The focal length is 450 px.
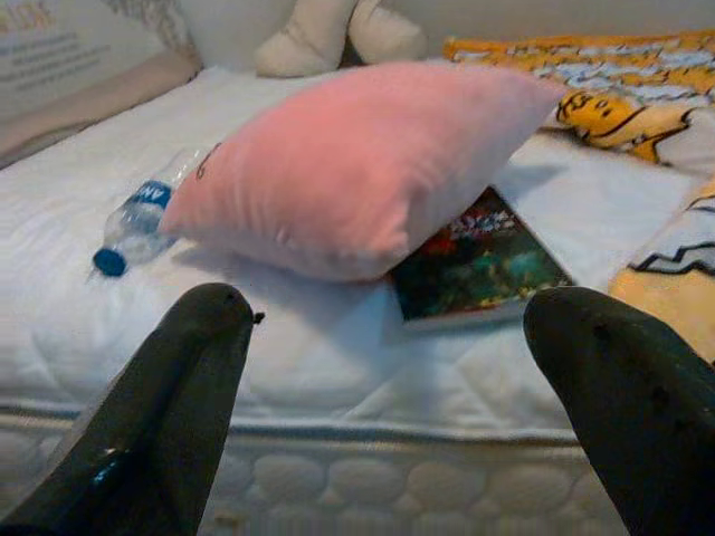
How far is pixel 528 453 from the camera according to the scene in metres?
0.348

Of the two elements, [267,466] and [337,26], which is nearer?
[267,466]

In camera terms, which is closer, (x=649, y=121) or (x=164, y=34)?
(x=649, y=121)

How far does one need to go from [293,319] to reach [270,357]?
0.037 metres

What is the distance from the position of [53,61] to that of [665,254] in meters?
1.127

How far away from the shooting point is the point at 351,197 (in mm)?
288

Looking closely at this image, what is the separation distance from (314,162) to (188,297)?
0.237m

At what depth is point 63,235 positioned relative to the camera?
53.4cm

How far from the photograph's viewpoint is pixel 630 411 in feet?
0.233

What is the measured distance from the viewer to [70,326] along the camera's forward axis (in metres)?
0.412

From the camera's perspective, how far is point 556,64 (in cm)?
108.9

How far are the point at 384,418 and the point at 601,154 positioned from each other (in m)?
0.474

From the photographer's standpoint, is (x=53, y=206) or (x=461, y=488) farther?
(x=53, y=206)

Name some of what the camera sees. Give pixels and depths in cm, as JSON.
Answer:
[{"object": "book", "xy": [476, 260], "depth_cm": 39.8}]

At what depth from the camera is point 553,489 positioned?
0.361m

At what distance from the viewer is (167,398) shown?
0.062 m

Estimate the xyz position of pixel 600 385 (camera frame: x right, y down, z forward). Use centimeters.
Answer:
(4.2, 2.1, 7.8)

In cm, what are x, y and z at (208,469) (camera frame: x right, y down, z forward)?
(-2.4, 3.4, 7.5)
